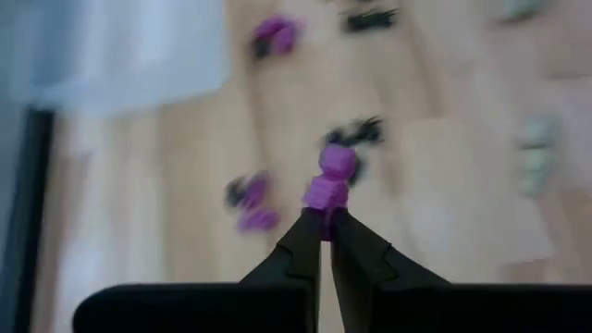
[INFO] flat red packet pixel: No flat red packet in view.
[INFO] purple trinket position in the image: (330, 178)
